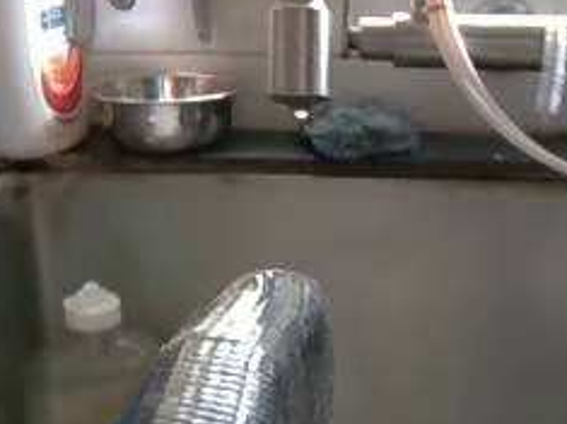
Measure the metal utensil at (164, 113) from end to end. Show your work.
True size: about 7.4 cm
Edges: (100, 113), (230, 113)
Size in pixels = 230 - 100 = 130 px
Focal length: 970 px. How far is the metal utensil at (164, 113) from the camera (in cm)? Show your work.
Distance = focal length * true size / size in pixels = 970 * 7.4 / 130 = 55.2 cm
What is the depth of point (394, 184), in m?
0.548
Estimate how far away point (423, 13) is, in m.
0.531
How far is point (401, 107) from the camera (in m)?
0.569
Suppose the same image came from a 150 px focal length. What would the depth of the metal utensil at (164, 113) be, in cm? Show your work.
Distance = focal length * true size / size in pixels = 150 * 7.4 / 130 = 8.5 cm
